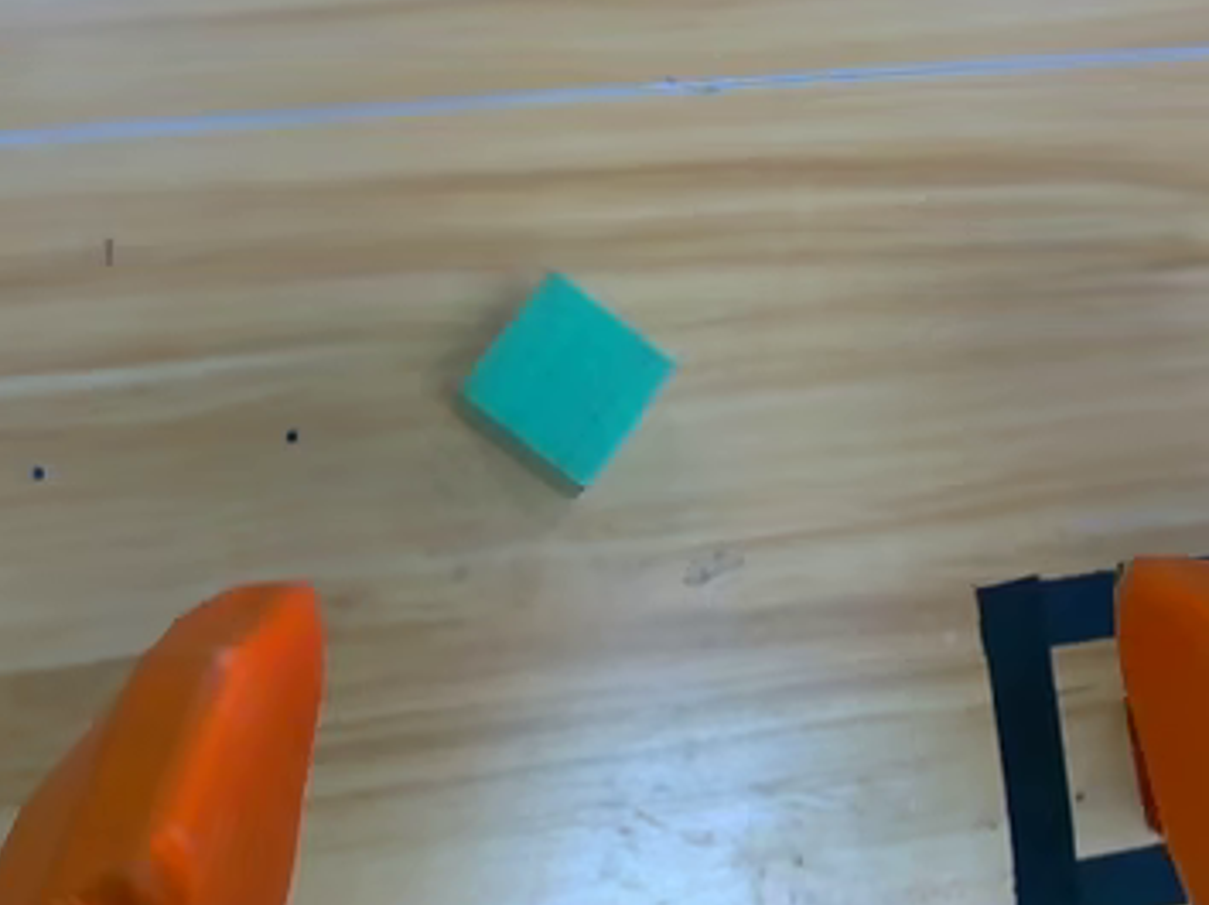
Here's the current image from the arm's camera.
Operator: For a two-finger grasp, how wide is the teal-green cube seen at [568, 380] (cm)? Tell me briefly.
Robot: To grasp the teal-green cube seen at [568, 380], the gripper must open about 4.3 centimetres.
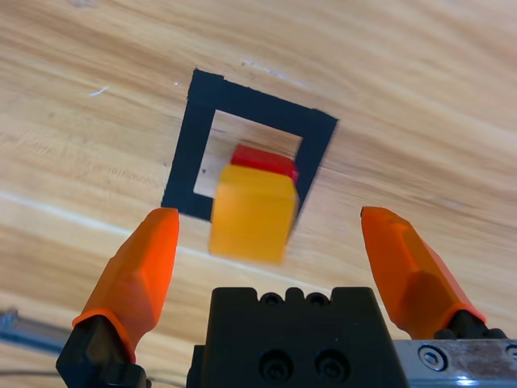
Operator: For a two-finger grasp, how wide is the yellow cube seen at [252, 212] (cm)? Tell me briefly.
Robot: To grasp the yellow cube seen at [252, 212], the gripper must open about 3.9 centimetres.
